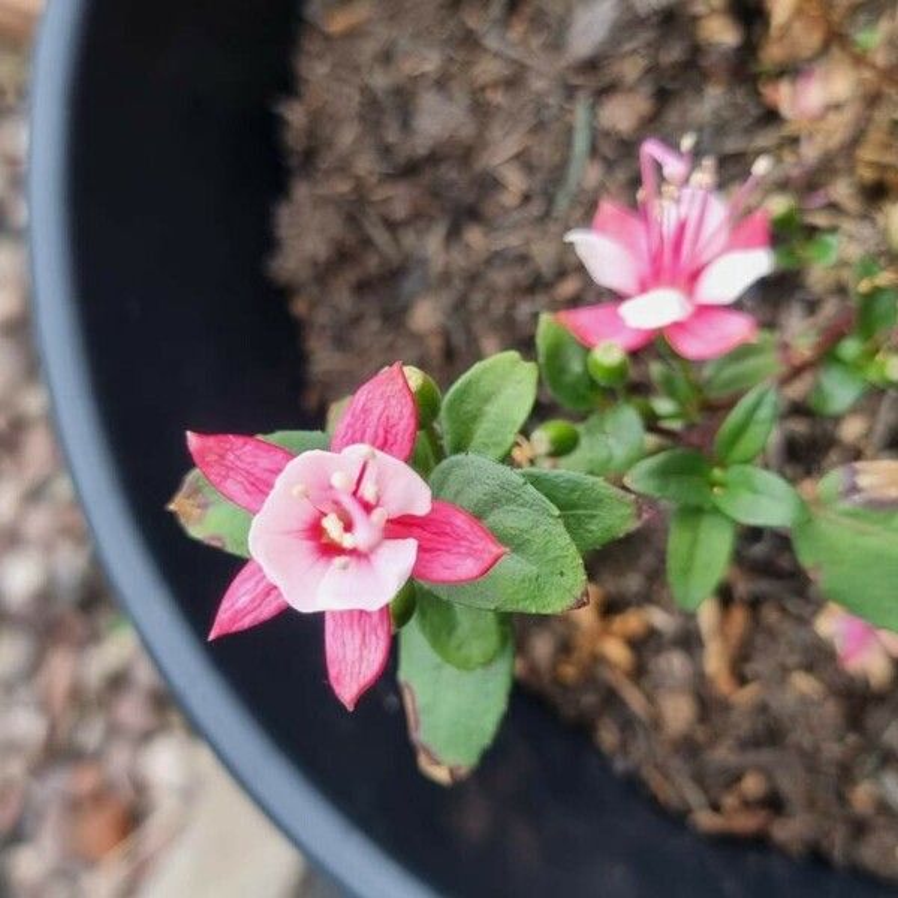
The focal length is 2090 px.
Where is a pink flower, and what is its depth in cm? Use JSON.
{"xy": [343, 530], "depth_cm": 25.4}
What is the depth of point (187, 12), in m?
0.356
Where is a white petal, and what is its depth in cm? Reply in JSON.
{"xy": [732, 276], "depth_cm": 29.1}
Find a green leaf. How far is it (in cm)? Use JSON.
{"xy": [451, 705], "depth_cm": 28.8}
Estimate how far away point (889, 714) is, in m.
0.351
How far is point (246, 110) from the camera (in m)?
0.377
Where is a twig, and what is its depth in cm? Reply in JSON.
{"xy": [576, 154], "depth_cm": 36.3}
